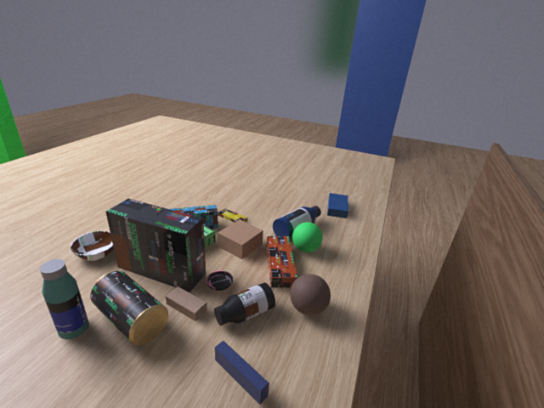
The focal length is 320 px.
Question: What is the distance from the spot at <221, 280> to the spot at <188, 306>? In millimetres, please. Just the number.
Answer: 98

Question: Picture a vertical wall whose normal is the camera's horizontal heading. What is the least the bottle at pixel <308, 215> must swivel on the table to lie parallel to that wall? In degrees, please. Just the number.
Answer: 45

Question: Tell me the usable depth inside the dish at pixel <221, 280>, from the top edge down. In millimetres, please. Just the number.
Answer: 8

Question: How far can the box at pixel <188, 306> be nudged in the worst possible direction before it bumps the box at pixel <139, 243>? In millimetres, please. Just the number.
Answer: 12

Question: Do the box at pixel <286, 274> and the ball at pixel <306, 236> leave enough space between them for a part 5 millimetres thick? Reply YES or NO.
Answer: YES

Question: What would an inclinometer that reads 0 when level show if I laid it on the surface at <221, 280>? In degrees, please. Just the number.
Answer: 1

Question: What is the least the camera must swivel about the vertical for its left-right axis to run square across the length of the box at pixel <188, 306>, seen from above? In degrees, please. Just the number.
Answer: 61

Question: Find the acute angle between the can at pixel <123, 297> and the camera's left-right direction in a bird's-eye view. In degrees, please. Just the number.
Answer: 38

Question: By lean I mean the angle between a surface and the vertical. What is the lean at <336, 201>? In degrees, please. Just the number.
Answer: 90

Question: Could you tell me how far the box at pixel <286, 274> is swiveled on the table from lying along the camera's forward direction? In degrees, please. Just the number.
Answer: 6

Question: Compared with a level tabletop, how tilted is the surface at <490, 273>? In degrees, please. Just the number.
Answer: 90

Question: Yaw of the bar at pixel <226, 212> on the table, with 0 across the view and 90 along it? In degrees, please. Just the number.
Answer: 32

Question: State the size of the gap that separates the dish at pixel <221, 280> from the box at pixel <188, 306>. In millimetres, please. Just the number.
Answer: 39

